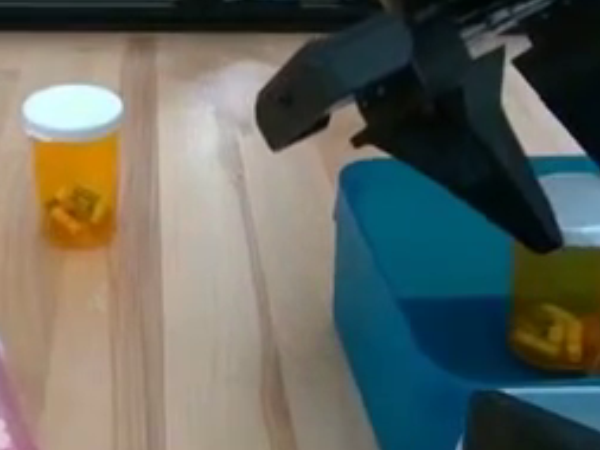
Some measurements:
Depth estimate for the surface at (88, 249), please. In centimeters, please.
35.9 centimeters from the camera.
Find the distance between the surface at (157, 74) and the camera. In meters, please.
It's 0.530 meters away.
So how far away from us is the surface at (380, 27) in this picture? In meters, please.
It's 0.242 meters away.
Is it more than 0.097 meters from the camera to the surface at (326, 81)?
yes
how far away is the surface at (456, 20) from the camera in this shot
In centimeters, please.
It's roughly 26.8 centimeters from the lens.
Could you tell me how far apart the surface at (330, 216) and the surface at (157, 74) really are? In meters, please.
Straight line: 0.195 meters.
